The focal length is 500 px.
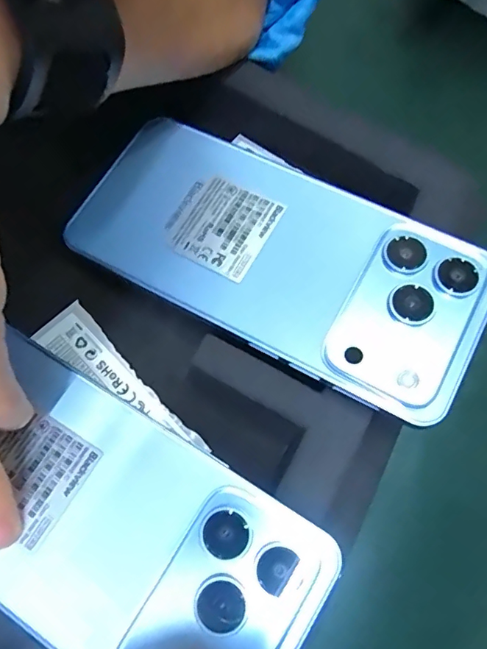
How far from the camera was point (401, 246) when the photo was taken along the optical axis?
0.189 meters

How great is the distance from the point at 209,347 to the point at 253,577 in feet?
0.259

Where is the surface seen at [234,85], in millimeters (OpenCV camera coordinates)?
(-4, -103, 219)

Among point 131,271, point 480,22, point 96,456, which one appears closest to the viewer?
point 96,456

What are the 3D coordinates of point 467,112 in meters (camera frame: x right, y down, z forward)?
(0.155, -0.146, 0.348)

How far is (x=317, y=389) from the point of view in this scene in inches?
7.19

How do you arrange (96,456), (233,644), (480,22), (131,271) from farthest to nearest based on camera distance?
1. (480,22)
2. (131,271)
3. (96,456)
4. (233,644)

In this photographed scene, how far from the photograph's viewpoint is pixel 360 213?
20.2cm

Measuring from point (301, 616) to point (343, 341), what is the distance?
0.300 feet

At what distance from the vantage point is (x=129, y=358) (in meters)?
0.201

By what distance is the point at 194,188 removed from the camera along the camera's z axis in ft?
0.685

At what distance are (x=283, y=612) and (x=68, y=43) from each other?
175 mm

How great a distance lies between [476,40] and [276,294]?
22.6 cm

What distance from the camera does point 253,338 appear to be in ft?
0.599

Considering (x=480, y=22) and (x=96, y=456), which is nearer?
(x=96, y=456)

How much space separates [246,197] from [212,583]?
14.5cm

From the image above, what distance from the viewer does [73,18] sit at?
0.135m

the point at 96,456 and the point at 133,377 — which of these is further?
the point at 133,377

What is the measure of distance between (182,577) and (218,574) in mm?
12

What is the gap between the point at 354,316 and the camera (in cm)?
18.2

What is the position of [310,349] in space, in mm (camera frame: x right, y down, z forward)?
(25, 9, 180)

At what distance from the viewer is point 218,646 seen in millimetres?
147

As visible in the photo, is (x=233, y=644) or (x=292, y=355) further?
(x=292, y=355)
